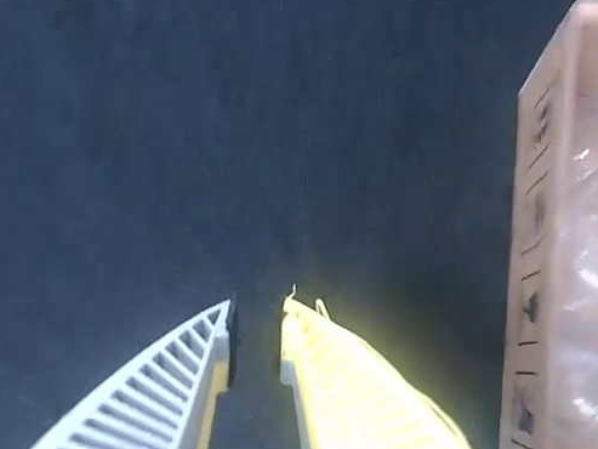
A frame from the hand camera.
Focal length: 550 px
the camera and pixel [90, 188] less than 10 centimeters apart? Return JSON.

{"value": false}

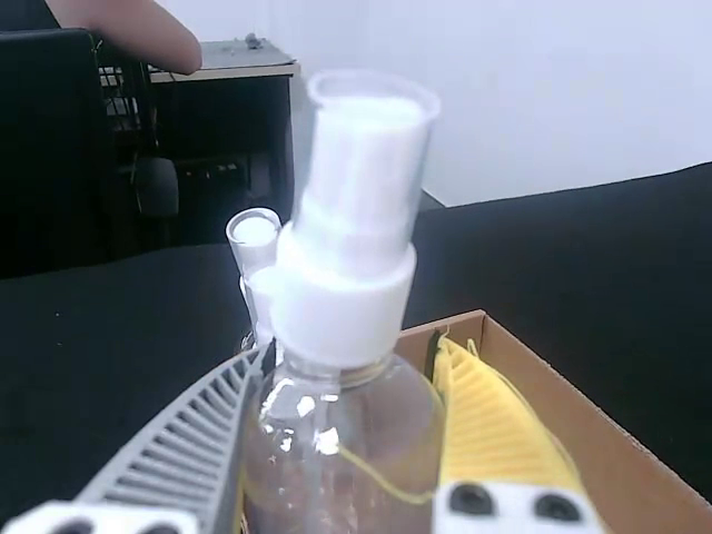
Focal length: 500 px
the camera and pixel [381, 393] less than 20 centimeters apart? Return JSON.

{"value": true}

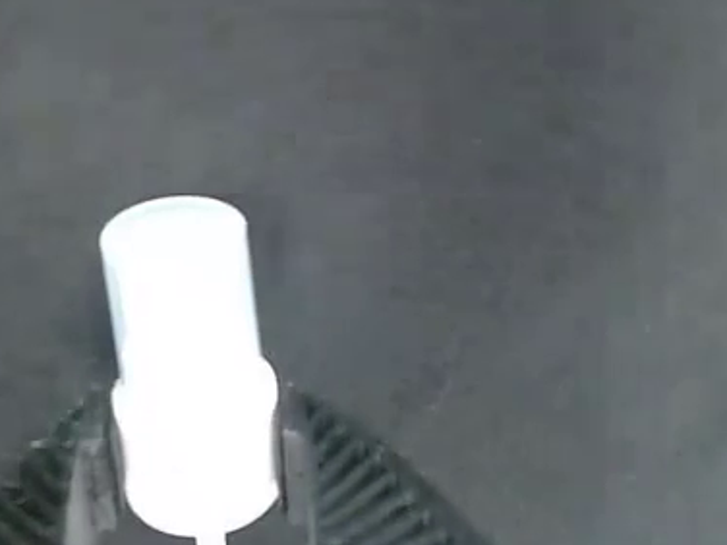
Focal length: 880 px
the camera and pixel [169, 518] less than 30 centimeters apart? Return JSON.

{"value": true}

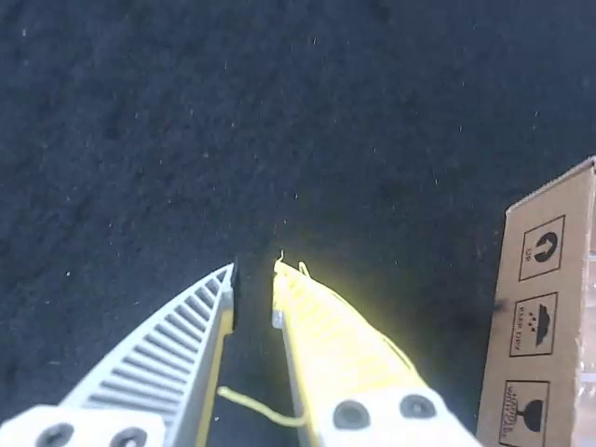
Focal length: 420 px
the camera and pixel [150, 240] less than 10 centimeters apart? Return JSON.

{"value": false}

